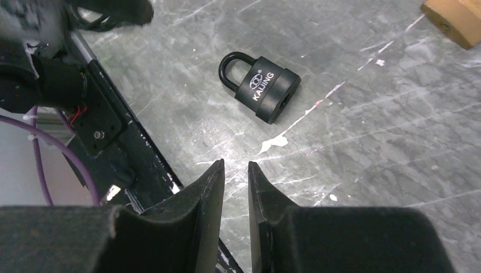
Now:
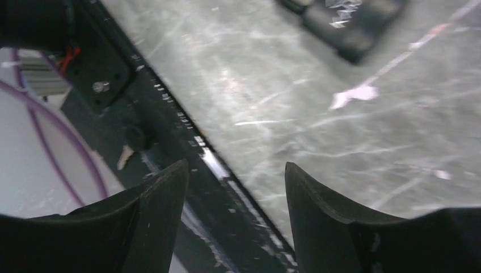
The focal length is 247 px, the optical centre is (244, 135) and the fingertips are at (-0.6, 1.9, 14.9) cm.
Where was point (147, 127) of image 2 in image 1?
[131, 166]
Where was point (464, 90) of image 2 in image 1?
[337, 139]
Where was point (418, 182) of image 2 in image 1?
[318, 203]
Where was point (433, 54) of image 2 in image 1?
[317, 117]
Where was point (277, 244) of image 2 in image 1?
[226, 261]
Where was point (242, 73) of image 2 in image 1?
[201, 127]
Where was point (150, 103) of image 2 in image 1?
[135, 148]
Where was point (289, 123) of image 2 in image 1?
[233, 163]
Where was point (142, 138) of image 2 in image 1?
[126, 175]
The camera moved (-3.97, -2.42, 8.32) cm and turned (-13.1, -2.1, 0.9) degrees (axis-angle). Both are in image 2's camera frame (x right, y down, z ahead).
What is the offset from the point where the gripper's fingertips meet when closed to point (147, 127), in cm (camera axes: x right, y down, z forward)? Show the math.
In image 1: (131, 166)
Lens distortion: small
With the camera's turn undone = (131, 166) rotated by (13.1, 2.1, -0.9) degrees = (142, 111)
Shift in y = 111 - 127 = -16 px
Pixels from centre = 111 - 135 = -24 px
Depth = (focal length · move down - pixels from centre · move ahead) / shift = (247 · (-2.42) - (-24) · 8.32) / (-16) = (-597.74 - (-199.68)) / (-16) = -398.06 / (-16) = 24.9 cm
Right of the camera = (x - centre x) · depth / focal length = (147 - 244) · 24.9 / 247 = -9.8 cm
Down from the camera = (y - centre y) · depth / focal length = (127 - 135) · 24.9 / 247 = -0.8 cm
From the fingertips = (right, down, depth) - fingertips = (-9.8, -0.8, 24.9) - (-0.6, 1.9, 14.9) = (-9.2, -2.7, 10.0) cm
Would closing now pinch that exact spot? no
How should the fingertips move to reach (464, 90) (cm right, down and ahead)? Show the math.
In image 1: (337, 139)
Lens distortion: small
With the camera's turn undone = (337, 139) rotated by (13.1, 2.1, -0.9) degrees = (349, 80)
Shift in x = 349 - 464 = -115 px
Pixels from centre = 349 - 244 = 105 px
Depth = (focal length · move right - pixels from centre · move ahead) / shift = (247 · (-3.97) - 105 · 8.32) / (-115) = (-980.59 - 873.6) / (-115) = -1854.19 / (-115) = 16.1 cm
Right of the camera ≈ 14.5 cm
Down from the camera ≈ -3.0 cm
From the fingertips = (right, down, depth) - fingertips = (14.5, -3.0, 16.1) - (-0.6, 1.9, 14.9) = (15.1, -4.9, 1.2) cm
Would closing now pinch that exact spot? no
